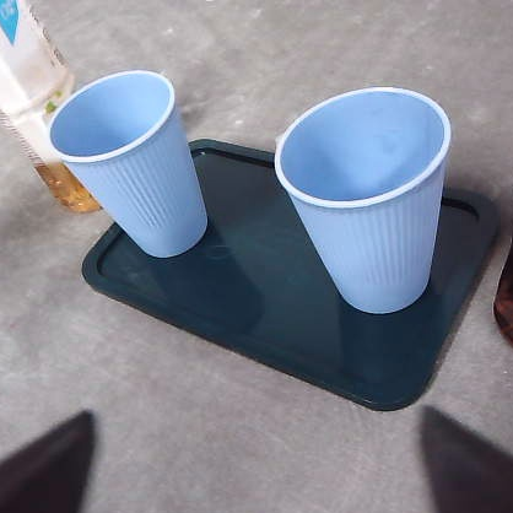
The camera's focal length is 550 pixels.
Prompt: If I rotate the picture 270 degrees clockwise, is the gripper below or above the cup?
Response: below

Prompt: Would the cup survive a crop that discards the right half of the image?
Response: no

